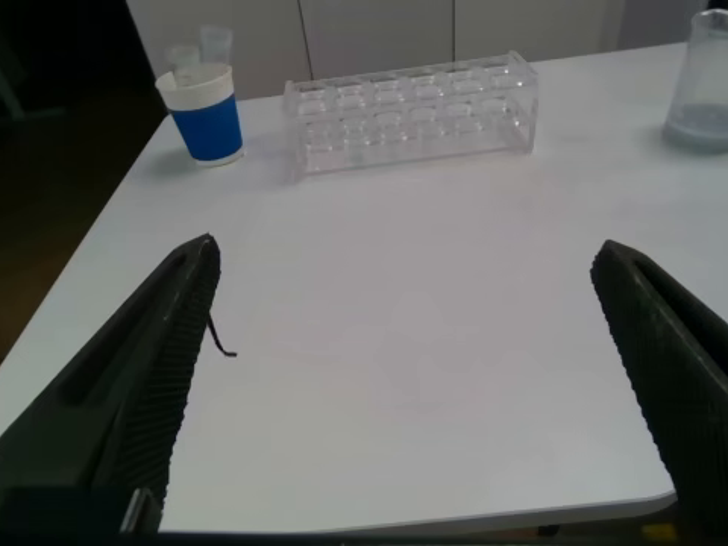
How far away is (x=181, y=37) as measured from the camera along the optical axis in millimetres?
1189

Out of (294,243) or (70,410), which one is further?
(294,243)

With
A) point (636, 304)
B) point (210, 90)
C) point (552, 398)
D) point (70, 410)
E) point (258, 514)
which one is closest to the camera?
point (70, 410)

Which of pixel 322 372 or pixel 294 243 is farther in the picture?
pixel 294 243

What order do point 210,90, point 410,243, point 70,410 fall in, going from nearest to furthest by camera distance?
point 70,410, point 410,243, point 210,90

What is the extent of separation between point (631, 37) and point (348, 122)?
3.835ft

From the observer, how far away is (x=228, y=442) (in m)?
0.281

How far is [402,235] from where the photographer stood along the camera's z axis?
0.405 meters

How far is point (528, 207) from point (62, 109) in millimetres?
3384

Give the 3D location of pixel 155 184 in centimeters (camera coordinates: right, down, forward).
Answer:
(-22.2, -9.5, 51.9)

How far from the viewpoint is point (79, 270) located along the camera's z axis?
420mm

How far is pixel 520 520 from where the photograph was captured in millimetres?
238

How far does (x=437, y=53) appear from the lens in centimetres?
134.4

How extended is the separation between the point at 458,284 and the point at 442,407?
0.338 feet

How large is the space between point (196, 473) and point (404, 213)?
0.262 metres

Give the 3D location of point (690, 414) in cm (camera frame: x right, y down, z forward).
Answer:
(5.5, 2.4, 8.2)

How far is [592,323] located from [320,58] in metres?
1.234

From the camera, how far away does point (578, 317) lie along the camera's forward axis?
12.60 inches

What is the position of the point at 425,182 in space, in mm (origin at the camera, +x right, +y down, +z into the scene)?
(58, -85, 462)

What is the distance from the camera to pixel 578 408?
0.273 metres

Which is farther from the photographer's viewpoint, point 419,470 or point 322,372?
point 322,372

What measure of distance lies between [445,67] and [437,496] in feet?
1.346

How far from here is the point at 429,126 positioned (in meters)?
0.474
